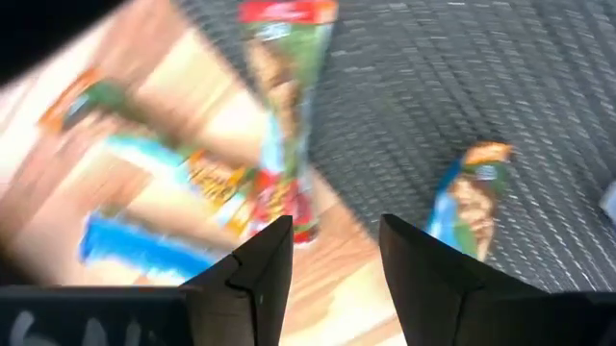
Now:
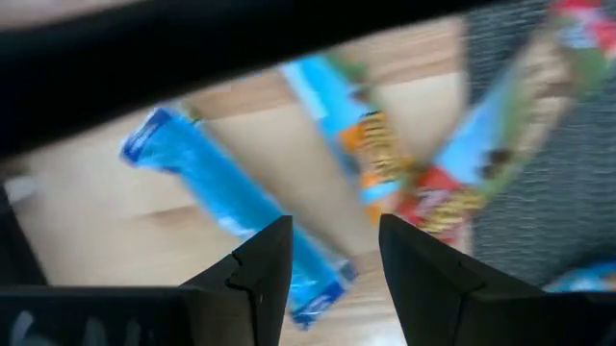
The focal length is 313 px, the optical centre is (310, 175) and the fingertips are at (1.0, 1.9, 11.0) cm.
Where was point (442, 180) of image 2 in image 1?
[266, 178]
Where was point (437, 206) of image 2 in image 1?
[269, 200]
